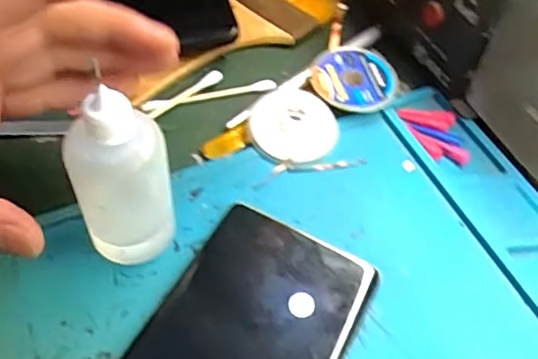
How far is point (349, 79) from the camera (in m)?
0.307
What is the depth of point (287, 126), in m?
0.286
